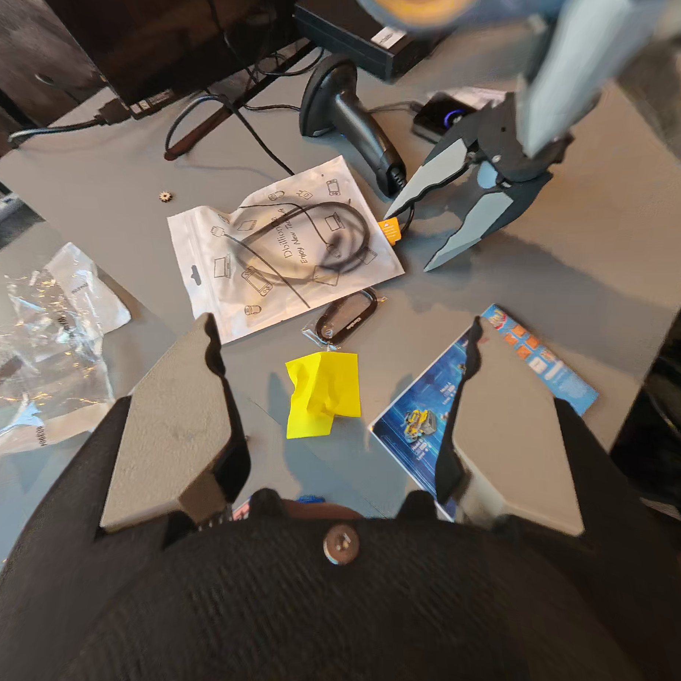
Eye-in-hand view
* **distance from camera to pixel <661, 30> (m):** 0.09
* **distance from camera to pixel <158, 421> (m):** 0.08
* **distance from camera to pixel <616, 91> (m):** 0.40
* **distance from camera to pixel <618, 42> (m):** 0.09
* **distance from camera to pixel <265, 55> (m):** 0.44
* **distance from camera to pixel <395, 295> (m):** 0.32
